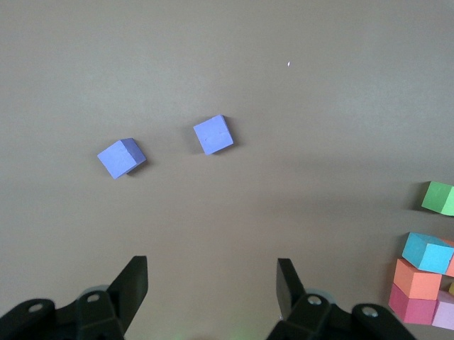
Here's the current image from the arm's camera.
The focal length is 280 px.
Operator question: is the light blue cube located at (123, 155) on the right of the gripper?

No.

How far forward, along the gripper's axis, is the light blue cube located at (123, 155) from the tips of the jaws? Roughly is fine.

39 cm.

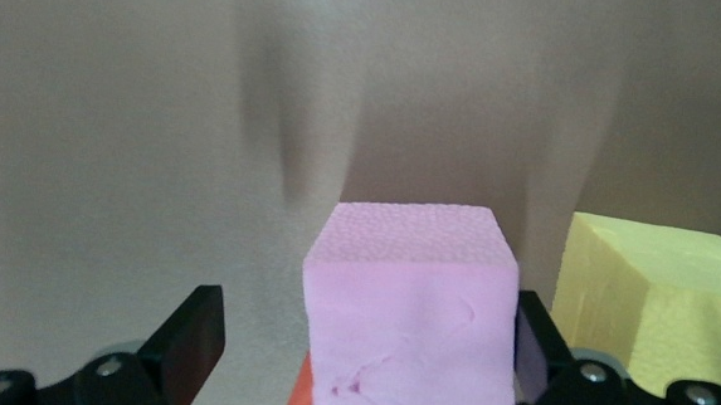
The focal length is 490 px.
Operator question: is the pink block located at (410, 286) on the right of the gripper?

Yes.

